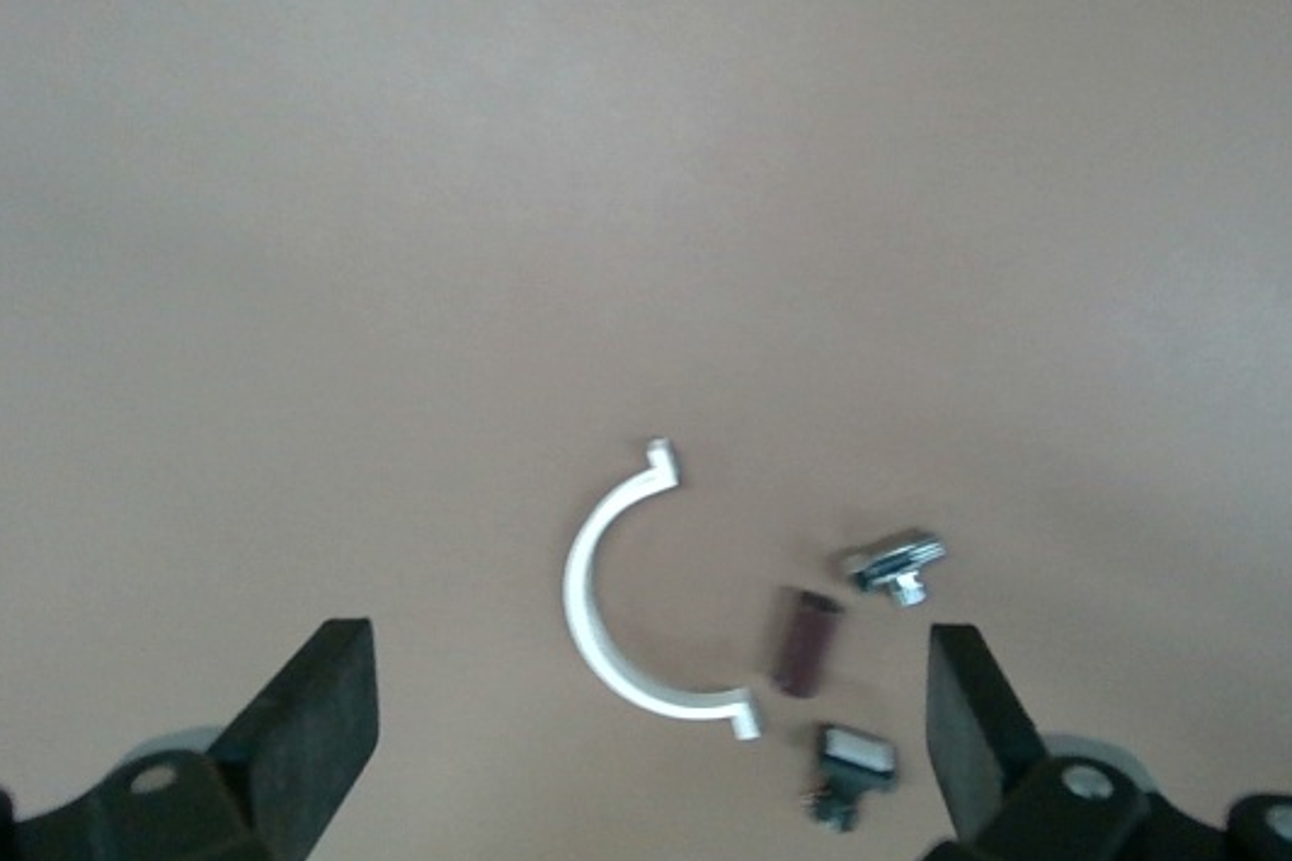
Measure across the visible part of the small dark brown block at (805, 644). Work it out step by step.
Actual size ≈ 6.5 cm
Edge pixels: (790, 695), (821, 595)
Apparent size = √((821 − 790)² + (695 − 595)²) = 105 px
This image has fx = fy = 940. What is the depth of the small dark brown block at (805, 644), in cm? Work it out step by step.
Depth = focal length × actual size / apparent size = 940 × 6.5 / 105 = 58.2 cm
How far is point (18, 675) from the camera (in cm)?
65.6
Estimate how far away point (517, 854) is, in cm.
64.0
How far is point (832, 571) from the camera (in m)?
0.610
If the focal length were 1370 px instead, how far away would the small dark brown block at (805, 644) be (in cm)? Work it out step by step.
Depth = focal length × actual size / apparent size = 1370 × 6.5 / 105 = 84.8 cm
